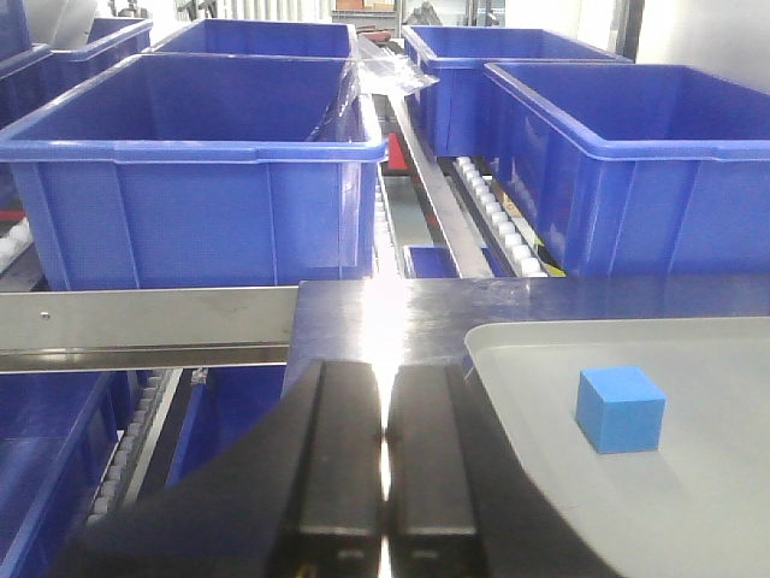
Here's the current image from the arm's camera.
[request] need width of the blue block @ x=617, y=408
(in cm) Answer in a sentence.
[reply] In reality, the blue block @ x=617, y=408 is 4.7 centimeters wide.
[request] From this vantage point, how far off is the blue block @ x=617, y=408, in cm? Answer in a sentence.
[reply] From the viewpoint of this photo, the blue block @ x=617, y=408 is 31.9 centimeters away.
